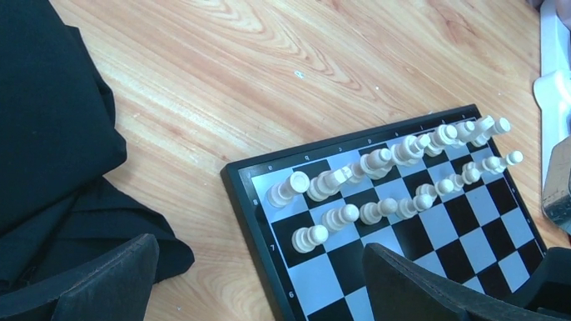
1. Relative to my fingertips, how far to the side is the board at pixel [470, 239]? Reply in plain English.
0.175m right, more or less.
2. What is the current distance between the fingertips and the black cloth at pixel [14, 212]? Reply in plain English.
0.117m in a straight line.
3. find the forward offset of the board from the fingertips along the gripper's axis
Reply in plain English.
Around 0.091m to go.
